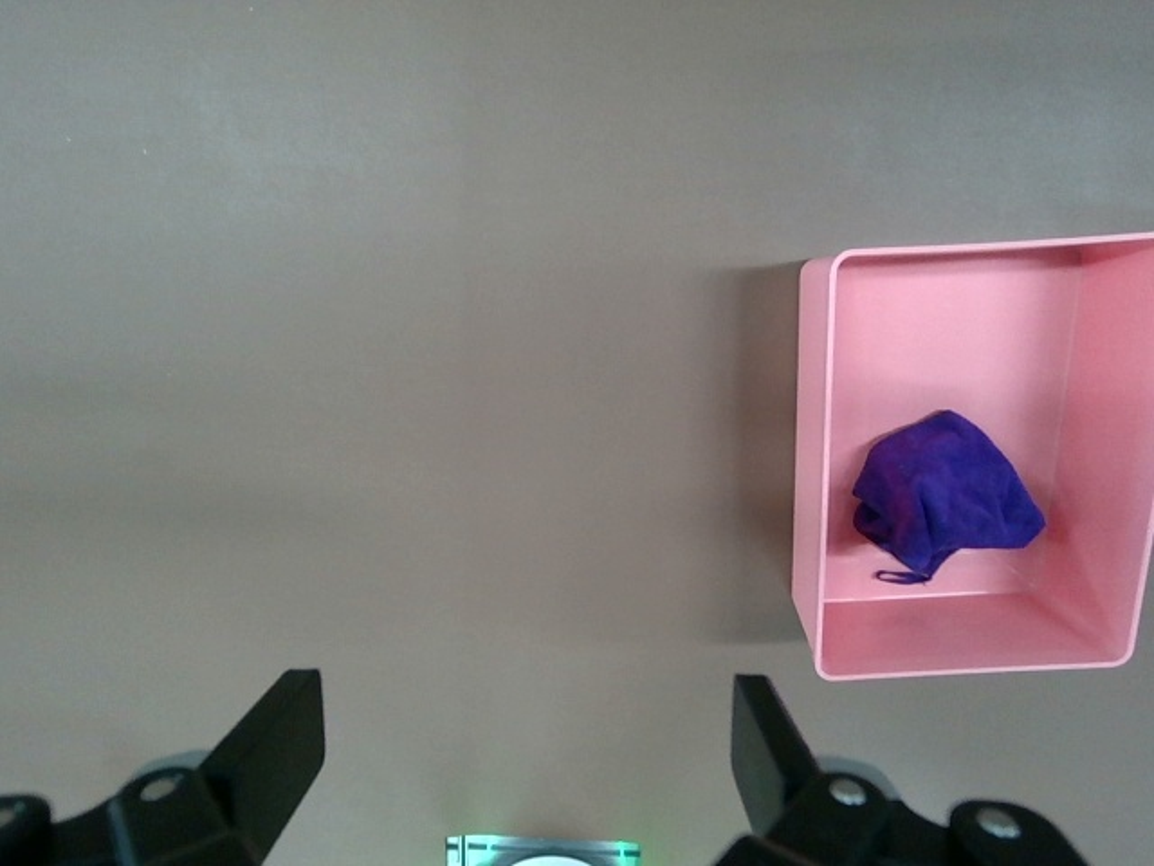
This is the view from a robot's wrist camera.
Query: Tapping the pink bin at column 1028, row 338 on its right edge sends it which way, toward the centre or away from the centre of the image? Format: JSON
Result: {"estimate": "toward the centre"}
Query: After spinning the image half a turn, is the pink bin at column 1028, row 338 on the right-hand side? Format: JSON
Result: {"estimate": "no"}
